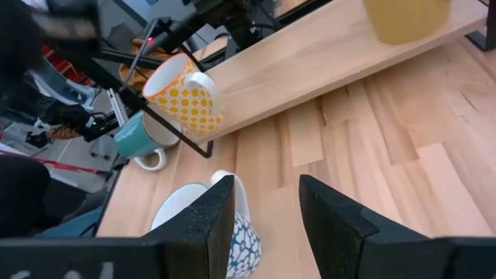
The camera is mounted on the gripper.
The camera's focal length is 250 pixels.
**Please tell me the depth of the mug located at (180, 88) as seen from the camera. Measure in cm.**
32.8 cm, roughly.

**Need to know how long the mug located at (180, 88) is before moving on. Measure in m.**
That's around 0.124 m.

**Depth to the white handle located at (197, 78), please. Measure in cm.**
Approximately 32.3 cm.

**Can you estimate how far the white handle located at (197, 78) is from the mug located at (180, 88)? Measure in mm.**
27 mm or so.

